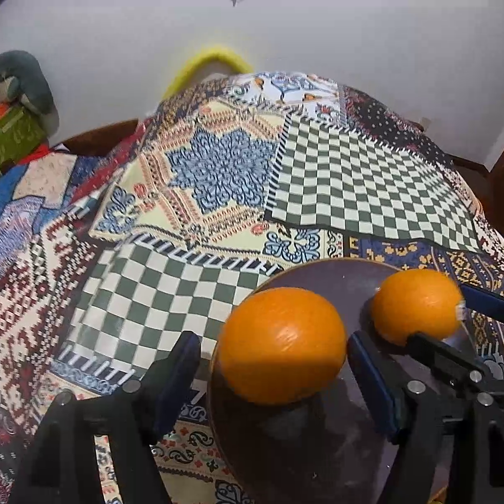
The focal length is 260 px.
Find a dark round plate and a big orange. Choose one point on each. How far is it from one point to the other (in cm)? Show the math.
Dark round plate: at (312, 460), depth ~ 11.8 cm
Big orange: at (282, 341), depth ~ 10.0 cm
Offset across the image ~ 8.4 cm
Depth offset = 11.8 - 10.0 = 1.8 cm
Total distance = sqrt(offset across the image**2 + depth offset**2) = sqrt(8.4**2 + 1.8**2) = 8.6 cm
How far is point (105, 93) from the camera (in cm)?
82.2
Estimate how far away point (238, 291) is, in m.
0.189
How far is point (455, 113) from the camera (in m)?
1.139
